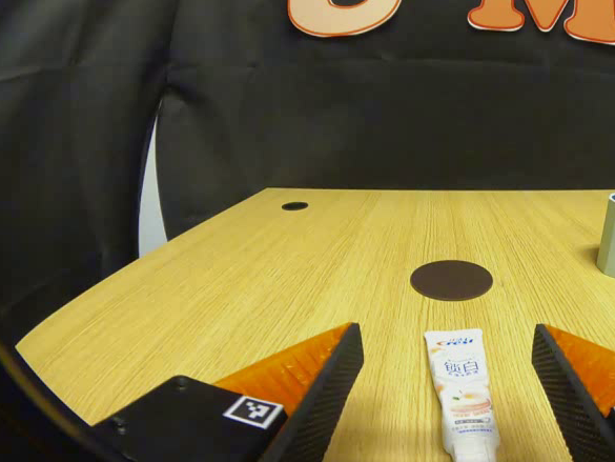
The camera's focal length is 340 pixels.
Input: Who's farther from the camera here, point (x=515, y=221) or the white toothpaste tube at (x=463, y=401)? Answer in JSON.
Output: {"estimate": "point (x=515, y=221)"}
Input: How far from the camera would you say the dark round coaster at (x=450, y=280) is in centimetres? Answer in JSON.
Output: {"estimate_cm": 37.4}
Input: In terms of distance to the camera, which is greater: point (x=260, y=370) or point (x=513, y=108)? Answer in JSON.
Output: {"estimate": "point (x=513, y=108)"}
Input: What's the distance from my viewpoint to point (x=252, y=369) in centimetres? Answer in JSON.
Output: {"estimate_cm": 12.2}
Input: how much deeper in the frame is point (x=190, y=46) than point (x=435, y=433)
Measure in centimetres. Answer in JSON.
Output: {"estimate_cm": 44.8}
Input: Give me the depth of point (x=444, y=134). Measure in centimetres. Answer in JSON.
Output: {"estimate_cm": 65.6}
Input: What is the distance between the white toothpaste tube at (x=463, y=401) and the dark round coaster at (x=450, y=280), measured point to point in centimetres? Answer in JSON.
Output: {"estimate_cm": 20.4}
